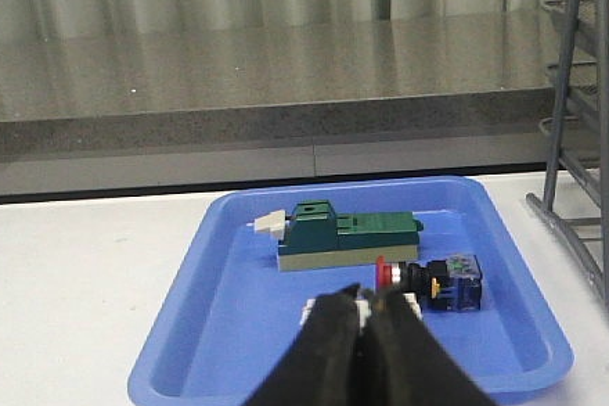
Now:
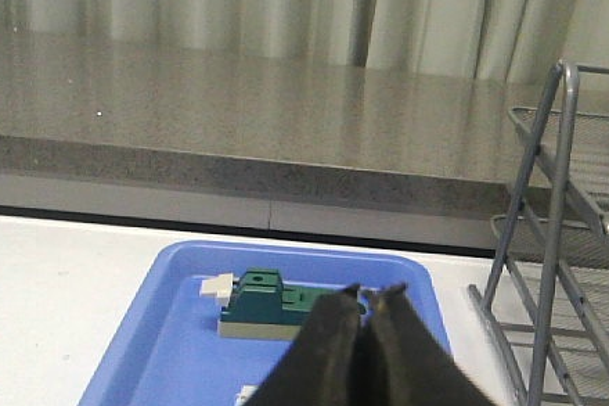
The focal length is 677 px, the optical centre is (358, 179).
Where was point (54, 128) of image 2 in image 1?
[92, 107]
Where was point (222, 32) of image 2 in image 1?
[243, 7]
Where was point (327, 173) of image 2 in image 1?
[364, 107]
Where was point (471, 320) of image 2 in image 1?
[534, 226]
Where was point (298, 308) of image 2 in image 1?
[353, 232]
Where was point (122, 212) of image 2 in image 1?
[170, 180]
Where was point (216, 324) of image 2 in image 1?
[275, 261]
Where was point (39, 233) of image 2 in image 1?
[94, 210]
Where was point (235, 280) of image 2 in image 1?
[288, 216]
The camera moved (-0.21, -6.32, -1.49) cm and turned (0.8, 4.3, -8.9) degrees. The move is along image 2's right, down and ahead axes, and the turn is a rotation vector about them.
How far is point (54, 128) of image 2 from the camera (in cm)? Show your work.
Match in image 1: (92, 107)
Lens distortion: small
Corrected for the turn = (92, 107) rotated by (-0.8, -4.3, 8.9) degrees = (46, 69)
Parallax in y = 69 - 128 = -59 px
Pixels from centre = 69 - 179 = -110 px
Depth = (focal length × move down - pixels from centre × move ahead) / parallax = (677 × (-6.32) - (-110) × (-1.49)) / (-59) = (-4278.64 - 163.9) / (-59) = -4442.54 / (-59) = 75.3 cm
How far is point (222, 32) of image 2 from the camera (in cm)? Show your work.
Match in image 1: (243, 7)
Lens distortion: small
Corrected for the turn = (243, 7) rotated by (-0.8, -4.3, 8.9) degrees = (218, -5)
Parallax in y = -5 - 32 = -37 px
Pixels from centre = -5 - 179 = -184 px
Depth = (focal length × move down - pixels from centre × move ahead) / parallax = (677 × (-6.32) - (-184) × (-1.49)) / (-37) = (-4278.64 - 274.16) / (-37) = -4552.8 / (-37) = 123.0 cm
